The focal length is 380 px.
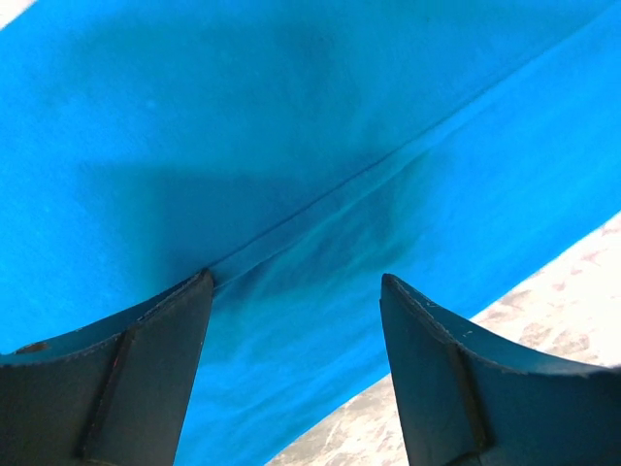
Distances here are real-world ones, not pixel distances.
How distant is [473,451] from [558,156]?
0.508 ft

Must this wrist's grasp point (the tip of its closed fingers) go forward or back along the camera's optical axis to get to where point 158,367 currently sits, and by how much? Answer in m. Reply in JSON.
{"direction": "back", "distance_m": 0.049}

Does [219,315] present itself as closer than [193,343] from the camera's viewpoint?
No

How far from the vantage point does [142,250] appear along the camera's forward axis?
141mm

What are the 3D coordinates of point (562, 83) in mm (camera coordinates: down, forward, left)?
(-62, 154, -104)

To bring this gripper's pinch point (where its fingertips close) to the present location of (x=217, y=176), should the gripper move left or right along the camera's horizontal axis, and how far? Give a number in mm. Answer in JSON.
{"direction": "left", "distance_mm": 27}

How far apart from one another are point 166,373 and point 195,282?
0.035 meters

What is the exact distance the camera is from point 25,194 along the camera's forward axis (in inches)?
4.77

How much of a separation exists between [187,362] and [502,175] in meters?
0.152

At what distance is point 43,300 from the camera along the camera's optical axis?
0.139 meters

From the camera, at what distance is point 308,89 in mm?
130

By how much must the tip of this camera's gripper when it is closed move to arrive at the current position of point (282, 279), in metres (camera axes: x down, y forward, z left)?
(0.001, 0.018, 0.006)

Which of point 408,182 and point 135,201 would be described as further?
point 408,182

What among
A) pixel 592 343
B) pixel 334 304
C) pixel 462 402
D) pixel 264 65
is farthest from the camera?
pixel 592 343

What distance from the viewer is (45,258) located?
13.2 centimetres

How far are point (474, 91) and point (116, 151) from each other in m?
0.132

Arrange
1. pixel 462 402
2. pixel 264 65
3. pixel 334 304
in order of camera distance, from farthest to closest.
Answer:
pixel 334 304 > pixel 264 65 > pixel 462 402

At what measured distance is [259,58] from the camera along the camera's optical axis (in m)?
0.121

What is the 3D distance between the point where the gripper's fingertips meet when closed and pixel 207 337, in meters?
0.053

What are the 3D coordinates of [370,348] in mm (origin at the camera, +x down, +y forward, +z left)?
(62, 208, -33)

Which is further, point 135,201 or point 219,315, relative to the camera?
point 219,315

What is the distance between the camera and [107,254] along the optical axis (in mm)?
138

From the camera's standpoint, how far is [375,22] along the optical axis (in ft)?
0.407

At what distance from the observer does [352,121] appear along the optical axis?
0.140 meters

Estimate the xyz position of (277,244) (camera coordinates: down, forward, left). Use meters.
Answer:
(0.004, 0.156, 0.013)

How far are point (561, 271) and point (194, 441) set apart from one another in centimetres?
22.7

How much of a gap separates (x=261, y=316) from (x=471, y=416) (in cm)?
12.0
